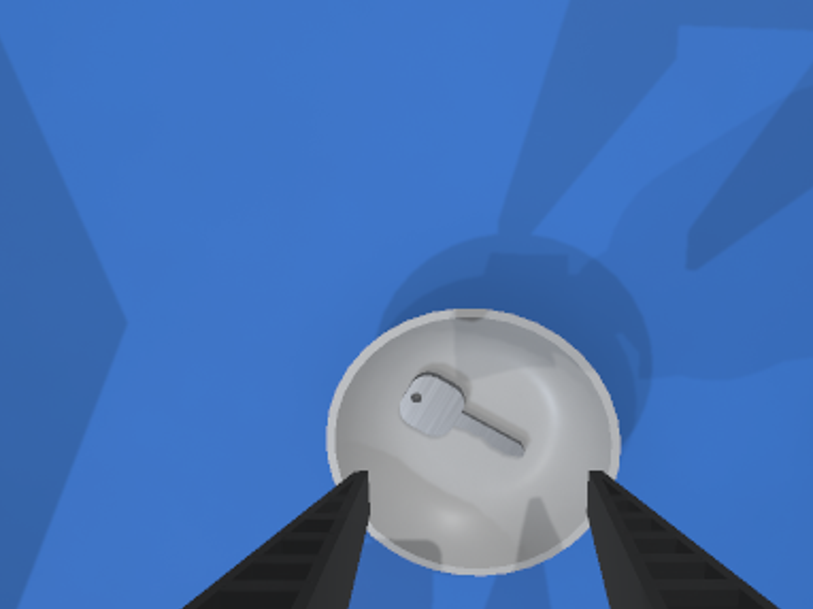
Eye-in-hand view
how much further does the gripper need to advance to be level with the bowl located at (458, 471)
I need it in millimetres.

57 mm

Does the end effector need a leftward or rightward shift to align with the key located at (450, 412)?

left

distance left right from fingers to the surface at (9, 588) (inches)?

8 in left

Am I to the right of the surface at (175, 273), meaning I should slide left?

yes

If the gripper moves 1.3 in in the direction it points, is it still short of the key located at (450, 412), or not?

yes

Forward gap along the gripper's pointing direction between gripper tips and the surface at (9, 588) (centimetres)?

7 cm

